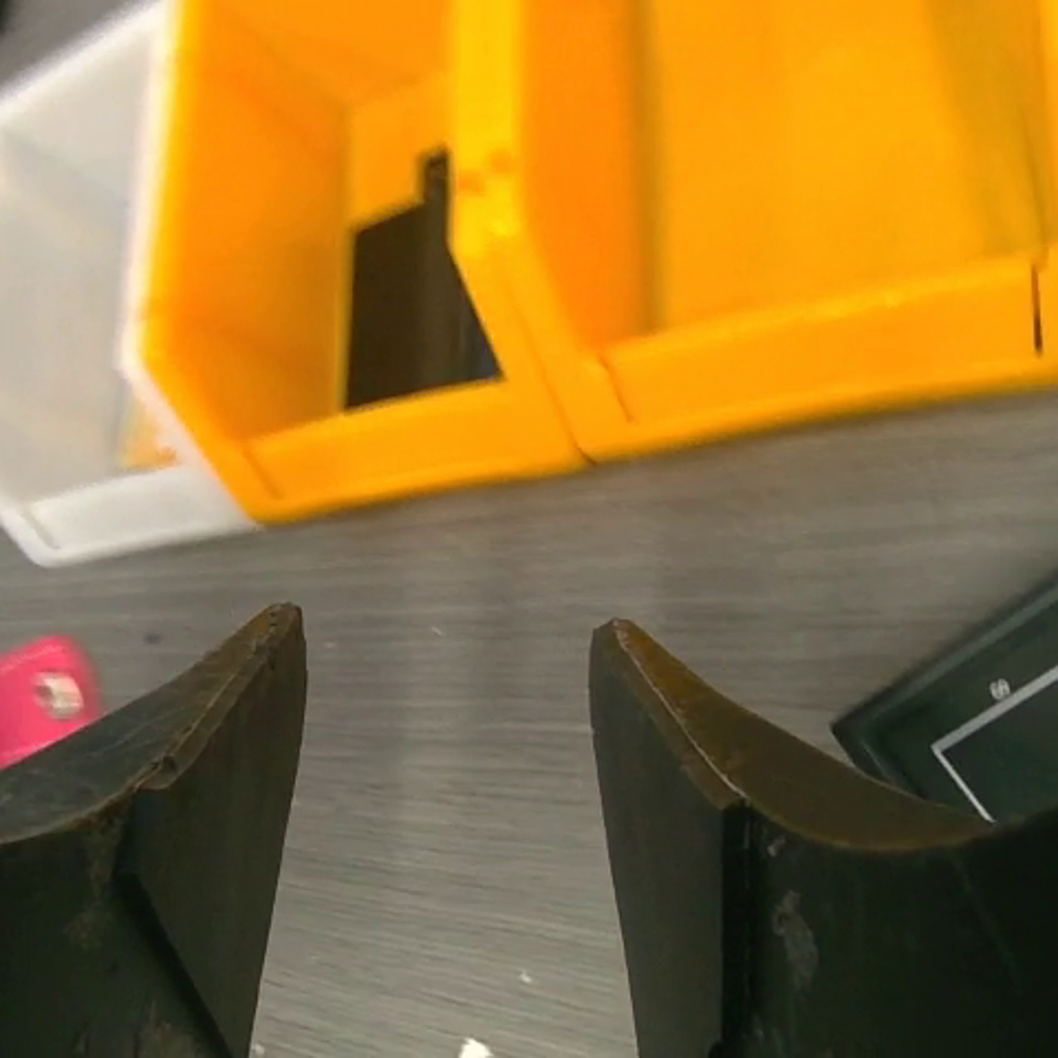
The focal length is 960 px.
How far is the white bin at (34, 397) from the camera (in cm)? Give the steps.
Actual size ≈ 18.8 cm
Opposite edges: (29, 74), (103, 556)
Size in the image = √((103 − 29)² + (556 − 74)²) = 488 px
Distance from the camera = focal length × actual size ÷ size in the image = 960 × 18.8 ÷ 488 = 37.0 cm
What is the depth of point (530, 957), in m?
0.260
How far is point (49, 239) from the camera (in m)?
0.390
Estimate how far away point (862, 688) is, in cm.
22.7
